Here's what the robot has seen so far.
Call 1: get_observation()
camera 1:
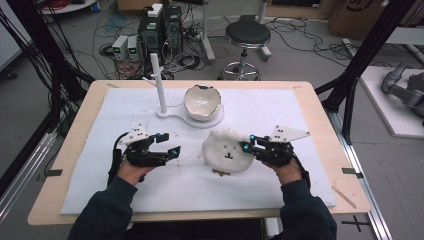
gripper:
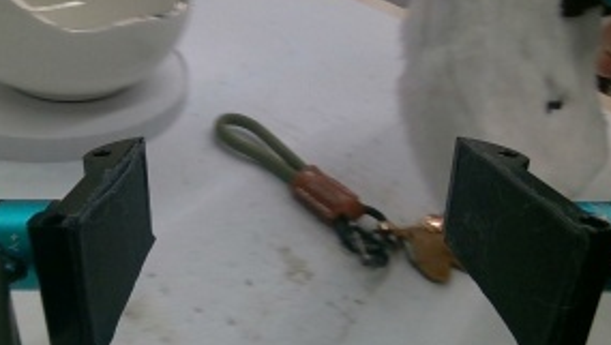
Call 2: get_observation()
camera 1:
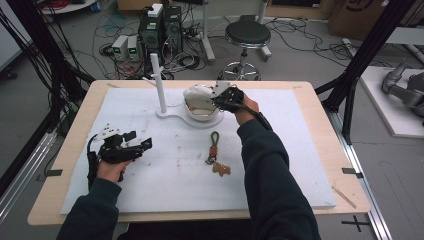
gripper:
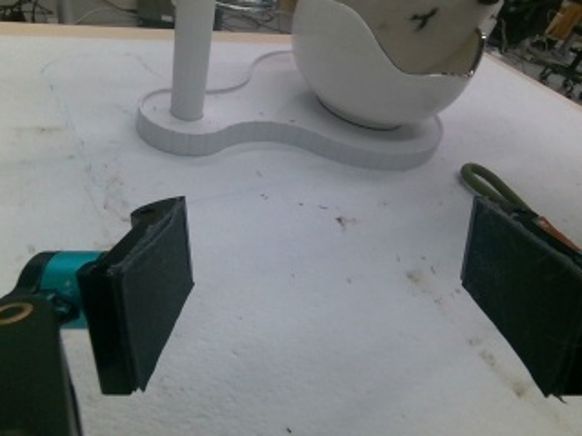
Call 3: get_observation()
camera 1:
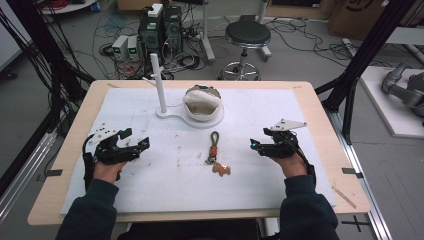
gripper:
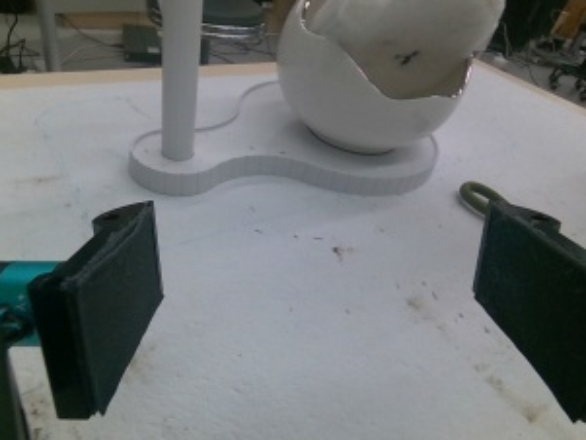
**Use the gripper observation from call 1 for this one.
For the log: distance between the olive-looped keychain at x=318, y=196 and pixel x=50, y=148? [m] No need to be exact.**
~0.14 m

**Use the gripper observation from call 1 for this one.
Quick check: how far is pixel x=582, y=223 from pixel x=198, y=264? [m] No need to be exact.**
~0.16 m

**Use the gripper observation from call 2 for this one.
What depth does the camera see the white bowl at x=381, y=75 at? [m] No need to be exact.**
~0.24 m

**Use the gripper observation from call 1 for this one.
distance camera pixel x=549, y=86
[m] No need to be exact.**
~0.21 m

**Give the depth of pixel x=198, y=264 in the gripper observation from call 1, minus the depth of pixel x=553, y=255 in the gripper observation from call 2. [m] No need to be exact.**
0.13 m

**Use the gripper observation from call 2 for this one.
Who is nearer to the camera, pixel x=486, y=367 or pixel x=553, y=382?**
pixel x=553, y=382

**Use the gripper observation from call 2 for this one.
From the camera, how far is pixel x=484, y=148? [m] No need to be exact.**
~0.37 m

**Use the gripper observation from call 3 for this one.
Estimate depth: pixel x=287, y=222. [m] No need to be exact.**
~0.26 m

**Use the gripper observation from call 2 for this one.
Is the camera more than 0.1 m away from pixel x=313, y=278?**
yes

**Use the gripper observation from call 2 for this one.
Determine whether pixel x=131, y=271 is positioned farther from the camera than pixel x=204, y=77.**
no

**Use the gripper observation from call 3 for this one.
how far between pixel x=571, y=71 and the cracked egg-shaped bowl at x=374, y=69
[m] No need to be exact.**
~3.96 m

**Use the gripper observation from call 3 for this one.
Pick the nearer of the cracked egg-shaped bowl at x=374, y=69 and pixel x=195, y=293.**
pixel x=195, y=293

